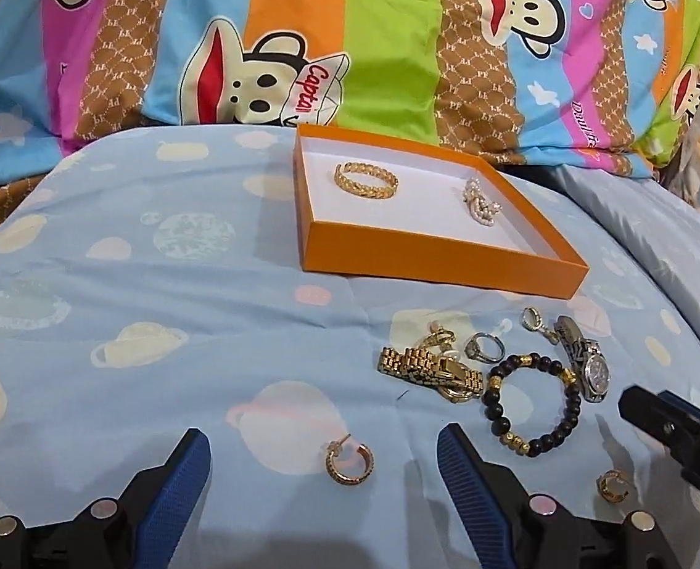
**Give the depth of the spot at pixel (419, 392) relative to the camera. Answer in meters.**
approximately 0.166 metres

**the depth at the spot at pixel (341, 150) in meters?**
approximately 0.373 metres

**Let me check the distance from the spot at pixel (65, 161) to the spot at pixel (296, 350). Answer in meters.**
approximately 0.326 metres

